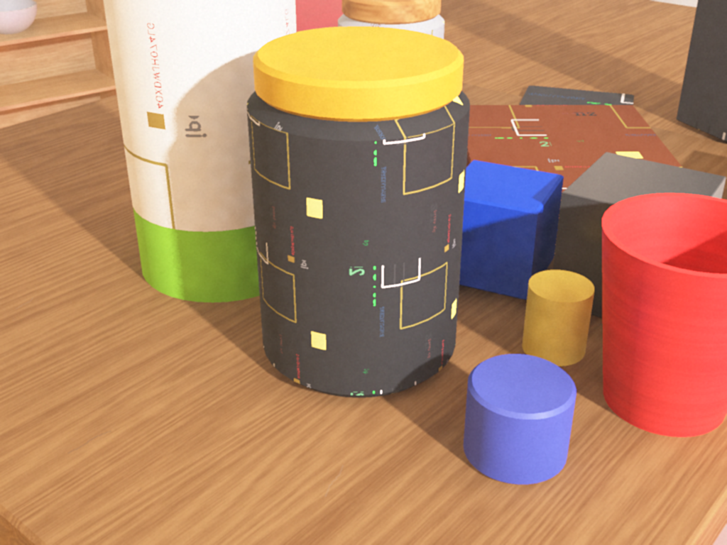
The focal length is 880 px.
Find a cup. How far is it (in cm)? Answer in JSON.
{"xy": [666, 312], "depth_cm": 32.0}
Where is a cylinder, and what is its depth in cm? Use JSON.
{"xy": [557, 316], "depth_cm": 38.3}
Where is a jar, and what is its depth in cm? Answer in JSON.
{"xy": [358, 205], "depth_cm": 32.5}
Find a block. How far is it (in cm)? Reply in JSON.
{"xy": [507, 226], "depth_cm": 42.5}
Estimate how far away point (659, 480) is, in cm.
33.1
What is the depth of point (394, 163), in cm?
31.9
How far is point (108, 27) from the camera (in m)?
0.40
